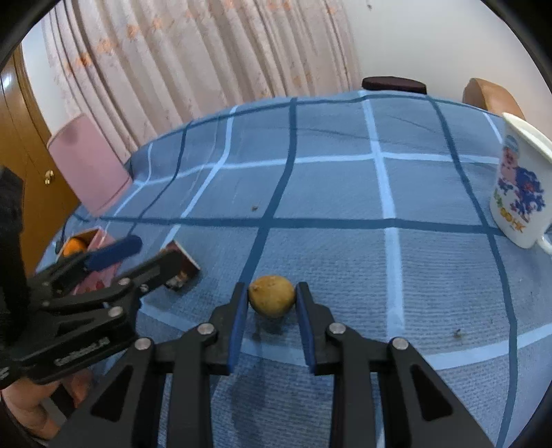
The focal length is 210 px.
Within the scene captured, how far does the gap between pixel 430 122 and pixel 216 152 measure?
31.0 cm

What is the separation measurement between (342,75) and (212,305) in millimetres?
2253

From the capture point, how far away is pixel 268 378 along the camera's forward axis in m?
0.102

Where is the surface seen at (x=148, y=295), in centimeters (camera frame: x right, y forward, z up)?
(-11.2, 16.8, -5.5)

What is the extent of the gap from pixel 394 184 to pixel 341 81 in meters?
2.090

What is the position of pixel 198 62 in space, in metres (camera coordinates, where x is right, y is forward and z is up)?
(-0.396, 0.823, 0.965)

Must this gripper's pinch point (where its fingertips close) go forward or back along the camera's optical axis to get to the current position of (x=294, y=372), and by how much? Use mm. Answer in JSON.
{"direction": "back", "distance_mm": 29}

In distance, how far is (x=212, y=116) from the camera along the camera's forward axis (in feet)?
1.057

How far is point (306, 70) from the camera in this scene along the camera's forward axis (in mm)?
1295

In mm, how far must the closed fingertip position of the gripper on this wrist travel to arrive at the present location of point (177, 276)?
76

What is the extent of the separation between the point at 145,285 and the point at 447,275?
19.2 cm

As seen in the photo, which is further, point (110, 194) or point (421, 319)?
point (110, 194)

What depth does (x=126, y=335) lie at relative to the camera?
7.3cm

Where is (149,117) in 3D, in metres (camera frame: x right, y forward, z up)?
(-0.608, 0.818, 0.602)

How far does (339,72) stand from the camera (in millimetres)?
1487

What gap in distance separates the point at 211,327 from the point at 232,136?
0.294 metres

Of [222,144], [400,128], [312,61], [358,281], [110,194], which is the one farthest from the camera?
[312,61]

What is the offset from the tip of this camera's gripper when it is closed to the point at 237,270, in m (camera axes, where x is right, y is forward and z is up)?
(-0.026, 0.033, 0.010)

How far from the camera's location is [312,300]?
0.098 metres

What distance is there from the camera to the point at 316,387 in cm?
9.1

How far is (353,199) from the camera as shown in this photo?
17.5 centimetres

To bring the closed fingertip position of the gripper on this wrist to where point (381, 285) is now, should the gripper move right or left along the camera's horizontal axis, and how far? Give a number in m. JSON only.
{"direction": "right", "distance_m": 0.069}

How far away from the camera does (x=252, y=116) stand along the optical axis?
0.285m

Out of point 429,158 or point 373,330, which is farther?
point 429,158

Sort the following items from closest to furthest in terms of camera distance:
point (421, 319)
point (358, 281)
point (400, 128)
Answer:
point (421, 319) → point (358, 281) → point (400, 128)

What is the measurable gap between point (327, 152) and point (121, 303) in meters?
0.246

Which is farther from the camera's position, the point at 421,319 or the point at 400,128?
the point at 400,128
